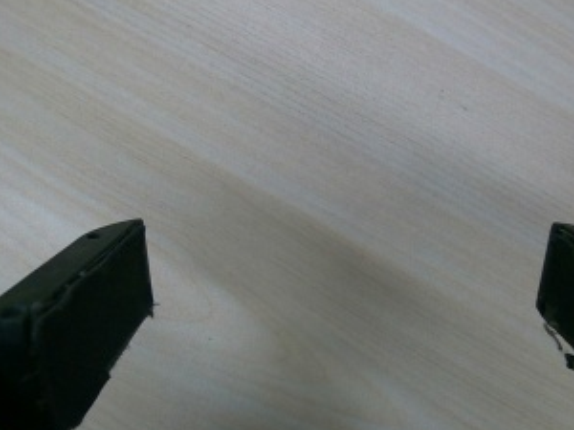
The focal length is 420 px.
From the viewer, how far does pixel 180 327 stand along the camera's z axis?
0.152 metres

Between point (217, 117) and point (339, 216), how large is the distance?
0.058m

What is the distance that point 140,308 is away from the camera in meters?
0.092

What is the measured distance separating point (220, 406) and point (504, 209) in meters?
0.124

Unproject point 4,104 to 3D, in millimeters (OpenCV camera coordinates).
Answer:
(-104, -41, 157)

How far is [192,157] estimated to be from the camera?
15.3 centimetres

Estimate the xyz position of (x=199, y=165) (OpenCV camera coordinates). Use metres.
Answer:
(-0.031, -0.018, 0.153)

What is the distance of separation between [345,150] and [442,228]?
0.149ft

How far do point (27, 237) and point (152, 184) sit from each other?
0.161 ft

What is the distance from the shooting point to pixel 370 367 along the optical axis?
0.148 m

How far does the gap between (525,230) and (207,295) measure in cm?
11.8

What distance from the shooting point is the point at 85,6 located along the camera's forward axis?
0.515 feet

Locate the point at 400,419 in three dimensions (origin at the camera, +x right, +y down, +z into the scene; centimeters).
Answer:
(4.1, 7.3, 14.7)

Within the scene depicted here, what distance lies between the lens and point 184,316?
15.2cm

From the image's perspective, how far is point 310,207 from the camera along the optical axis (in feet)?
0.495

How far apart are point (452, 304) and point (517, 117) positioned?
73mm

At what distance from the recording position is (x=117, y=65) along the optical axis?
15.6 cm

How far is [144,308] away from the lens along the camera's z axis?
3.67 inches
